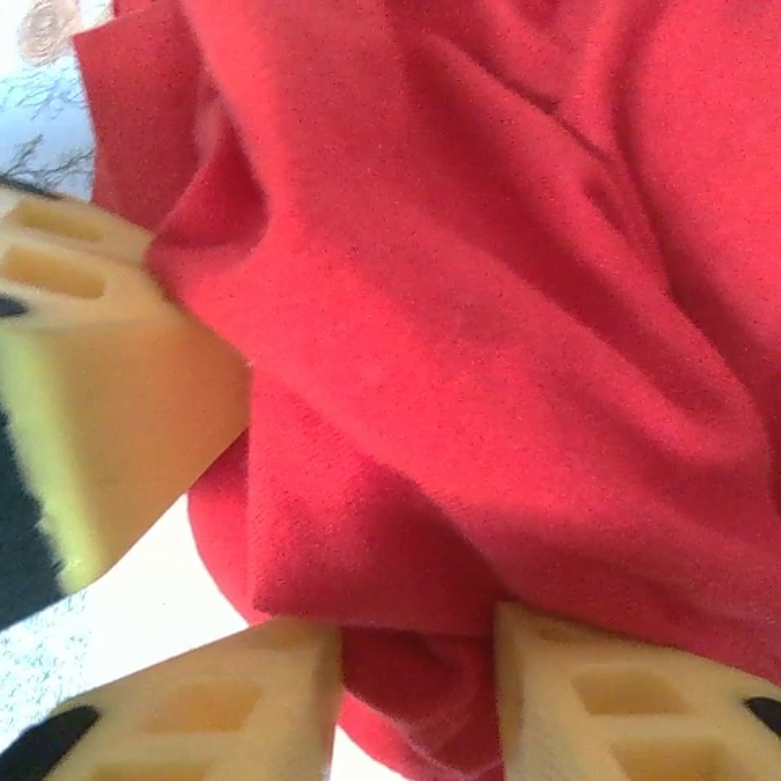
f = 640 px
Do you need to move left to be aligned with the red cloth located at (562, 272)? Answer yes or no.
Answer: no
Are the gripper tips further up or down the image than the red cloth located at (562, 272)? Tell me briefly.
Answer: In the image, the gripper tips appear further down.
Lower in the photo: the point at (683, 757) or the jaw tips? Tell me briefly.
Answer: In the photo, the point at (683, 757) appears lower than the jaw tips.
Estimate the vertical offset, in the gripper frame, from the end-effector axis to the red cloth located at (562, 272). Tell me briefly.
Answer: The gripper should go 4.8 cm up.
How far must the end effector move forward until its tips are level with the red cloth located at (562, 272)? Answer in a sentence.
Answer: The approach-axis offset between the TCP and the red cloth located at (562, 272) is 2.3 cm.
